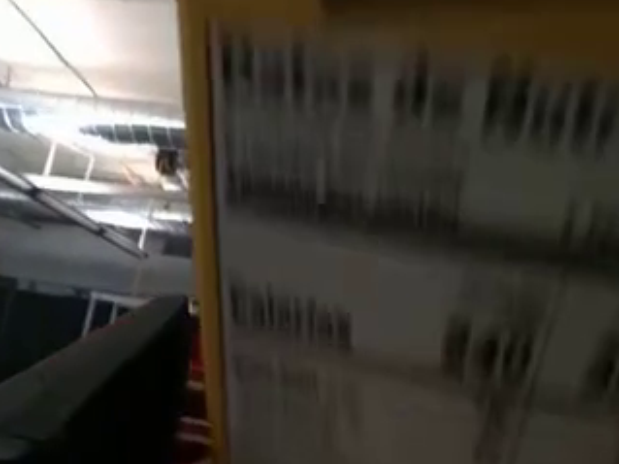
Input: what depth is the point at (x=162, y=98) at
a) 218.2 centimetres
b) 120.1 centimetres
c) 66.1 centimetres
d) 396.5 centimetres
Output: d) 396.5 centimetres
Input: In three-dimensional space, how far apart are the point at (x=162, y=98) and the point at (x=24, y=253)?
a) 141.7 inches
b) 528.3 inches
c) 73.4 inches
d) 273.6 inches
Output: c) 73.4 inches
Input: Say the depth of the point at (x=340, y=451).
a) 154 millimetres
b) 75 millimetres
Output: b) 75 millimetres
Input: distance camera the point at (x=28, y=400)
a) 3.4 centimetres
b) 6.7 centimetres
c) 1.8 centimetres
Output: b) 6.7 centimetres
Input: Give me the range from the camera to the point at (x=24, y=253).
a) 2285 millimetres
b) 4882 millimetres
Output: b) 4882 millimetres
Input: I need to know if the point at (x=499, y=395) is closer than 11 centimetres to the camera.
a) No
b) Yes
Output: b) Yes
